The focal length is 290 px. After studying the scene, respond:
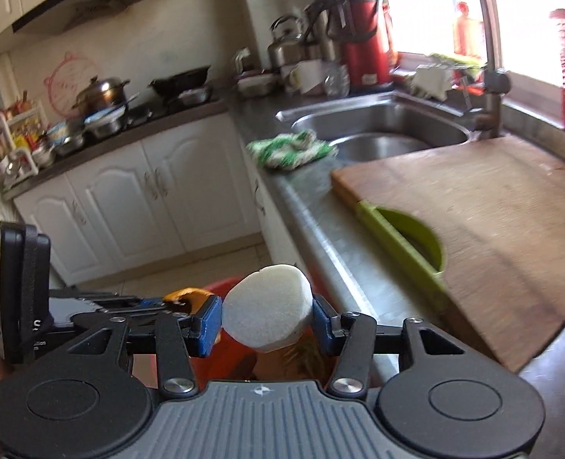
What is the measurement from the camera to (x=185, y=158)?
1.097 m

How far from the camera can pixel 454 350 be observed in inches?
2.75

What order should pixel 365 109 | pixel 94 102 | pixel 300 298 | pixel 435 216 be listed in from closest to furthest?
pixel 300 298 → pixel 435 216 → pixel 365 109 → pixel 94 102

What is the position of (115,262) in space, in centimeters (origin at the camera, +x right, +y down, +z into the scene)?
(-82.4, 16.0, 124.0)

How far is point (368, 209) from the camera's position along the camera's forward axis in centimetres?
24.7

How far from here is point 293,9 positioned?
3.350 ft

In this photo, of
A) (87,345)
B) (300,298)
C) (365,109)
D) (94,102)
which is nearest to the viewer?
(87,345)

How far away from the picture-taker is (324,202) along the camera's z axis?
0.307m

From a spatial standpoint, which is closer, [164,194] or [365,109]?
[365,109]

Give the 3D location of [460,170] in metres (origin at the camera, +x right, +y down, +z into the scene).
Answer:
(0.209, -0.069, 0.285)

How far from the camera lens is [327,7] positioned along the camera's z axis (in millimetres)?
660

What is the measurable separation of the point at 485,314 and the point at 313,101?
0.692 metres

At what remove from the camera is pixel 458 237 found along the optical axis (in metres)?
0.200

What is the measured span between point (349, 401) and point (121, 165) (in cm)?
121.8

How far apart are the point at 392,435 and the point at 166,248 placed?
4.490 ft

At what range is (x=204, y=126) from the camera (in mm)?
1048

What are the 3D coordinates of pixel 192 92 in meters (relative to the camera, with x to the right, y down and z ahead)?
(-0.351, -0.549, 1.009)

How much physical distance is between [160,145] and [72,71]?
2.799 ft

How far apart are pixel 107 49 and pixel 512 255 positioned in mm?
1749

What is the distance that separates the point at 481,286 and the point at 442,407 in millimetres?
150

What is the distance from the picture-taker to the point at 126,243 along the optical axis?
1207 millimetres

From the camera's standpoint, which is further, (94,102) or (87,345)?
(94,102)

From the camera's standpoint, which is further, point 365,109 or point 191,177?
point 191,177
